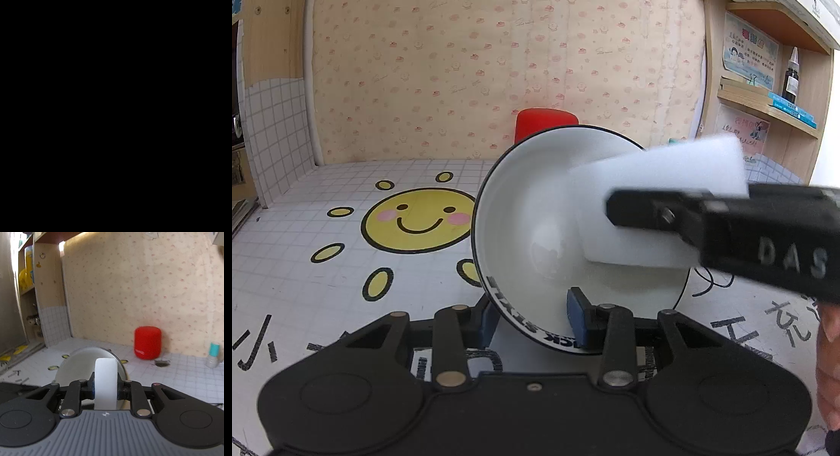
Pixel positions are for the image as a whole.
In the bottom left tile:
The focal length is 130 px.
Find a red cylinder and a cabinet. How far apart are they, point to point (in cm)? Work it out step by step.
Red cylinder: at (147, 342), depth ≈ 30.5 cm
Cabinet: at (50, 281), depth ≈ 42.7 cm
Difference in the image plane ≈ 40.4 cm
Depth difference = 42.7 − 30.5 = 12.2 cm
Straight-line distance = √(difference in the image plane² + depth difference²) = √(40.4² + 12.2²) = 42.2 cm
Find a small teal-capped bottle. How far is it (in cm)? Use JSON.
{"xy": [213, 354], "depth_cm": 22.4}
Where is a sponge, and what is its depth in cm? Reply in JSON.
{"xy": [105, 383], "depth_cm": 9.7}
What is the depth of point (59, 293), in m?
0.473
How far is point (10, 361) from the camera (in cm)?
37.5
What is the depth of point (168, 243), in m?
0.220
